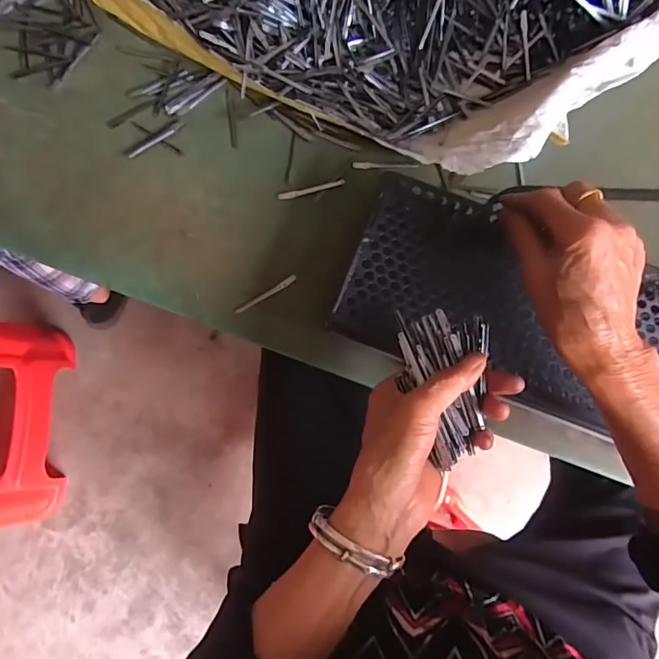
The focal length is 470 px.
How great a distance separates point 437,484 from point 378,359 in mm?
154

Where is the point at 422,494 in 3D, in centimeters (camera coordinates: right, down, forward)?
(5.9, 10.4, 29.4)

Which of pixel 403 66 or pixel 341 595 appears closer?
pixel 341 595

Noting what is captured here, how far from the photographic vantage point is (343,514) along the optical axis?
281mm

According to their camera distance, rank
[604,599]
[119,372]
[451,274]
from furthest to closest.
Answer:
[119,372] → [604,599] → [451,274]

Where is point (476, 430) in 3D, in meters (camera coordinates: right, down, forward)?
(0.099, 0.068, 0.316)

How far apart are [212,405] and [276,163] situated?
0.657 meters

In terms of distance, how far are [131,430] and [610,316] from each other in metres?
0.959

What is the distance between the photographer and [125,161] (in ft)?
1.565

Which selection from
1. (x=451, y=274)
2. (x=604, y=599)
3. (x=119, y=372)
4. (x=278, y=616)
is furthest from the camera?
(x=119, y=372)

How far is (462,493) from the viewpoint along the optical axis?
39.24 inches

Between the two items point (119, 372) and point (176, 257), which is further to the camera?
point (119, 372)

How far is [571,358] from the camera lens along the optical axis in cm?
30.4

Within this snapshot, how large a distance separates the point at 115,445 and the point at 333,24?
894mm

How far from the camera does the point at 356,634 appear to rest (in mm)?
351

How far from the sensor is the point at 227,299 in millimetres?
446

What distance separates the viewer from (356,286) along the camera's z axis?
38.6cm

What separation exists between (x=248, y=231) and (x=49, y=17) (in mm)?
327

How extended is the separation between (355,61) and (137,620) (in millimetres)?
1057

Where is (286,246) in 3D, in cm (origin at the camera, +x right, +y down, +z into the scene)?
(-4.2, -8.2, 46.0)

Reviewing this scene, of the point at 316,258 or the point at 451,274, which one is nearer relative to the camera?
the point at 451,274

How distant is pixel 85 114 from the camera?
18.92 inches

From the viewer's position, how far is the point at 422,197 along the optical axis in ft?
1.313
